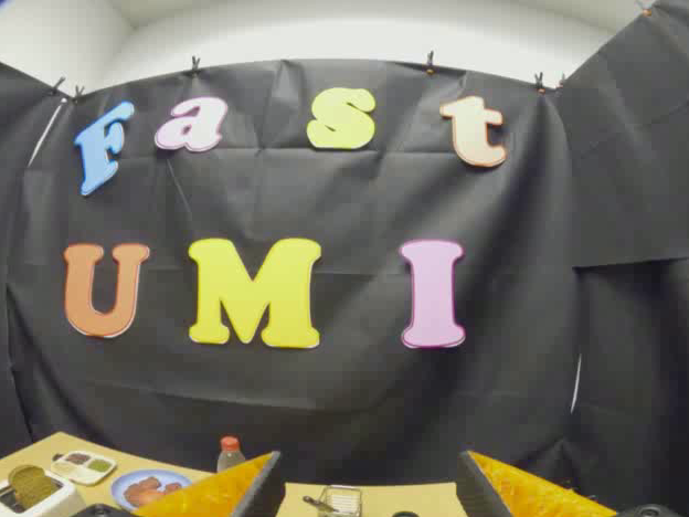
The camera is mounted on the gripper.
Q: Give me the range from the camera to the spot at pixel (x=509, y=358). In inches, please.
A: It's roughly 32.7in from the lens.
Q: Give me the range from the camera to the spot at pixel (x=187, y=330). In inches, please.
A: It's roughly 35.2in from the lens.
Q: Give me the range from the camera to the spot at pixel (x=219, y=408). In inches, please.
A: It's roughly 33.1in from the lens.
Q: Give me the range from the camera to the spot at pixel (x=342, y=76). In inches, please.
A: It's roughly 39.1in from the lens.
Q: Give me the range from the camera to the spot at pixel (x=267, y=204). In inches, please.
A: It's roughly 37.1in from the lens.
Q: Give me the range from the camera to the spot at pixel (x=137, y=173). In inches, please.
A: It's roughly 38.2in from the lens.
